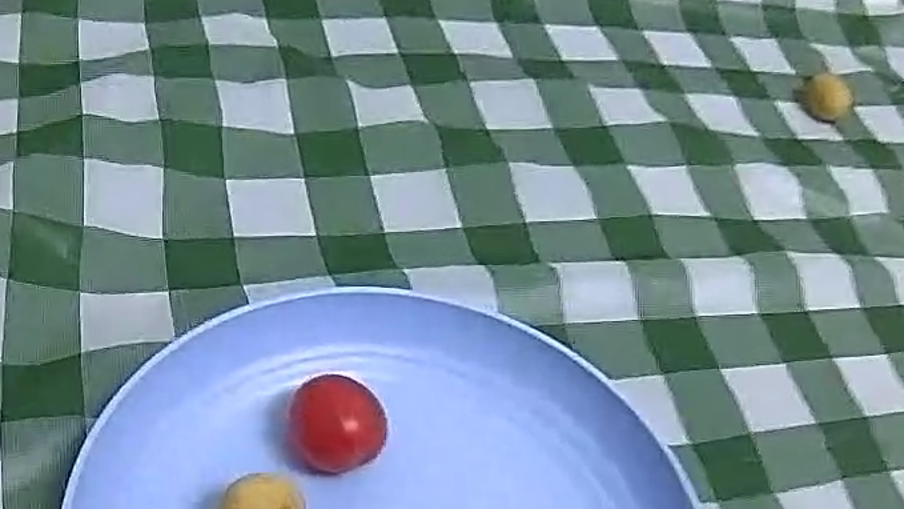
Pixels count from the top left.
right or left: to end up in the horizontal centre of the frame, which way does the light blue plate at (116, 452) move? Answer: right
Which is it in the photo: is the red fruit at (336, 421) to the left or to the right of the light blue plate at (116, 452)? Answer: right
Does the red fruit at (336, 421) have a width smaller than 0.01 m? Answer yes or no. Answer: no
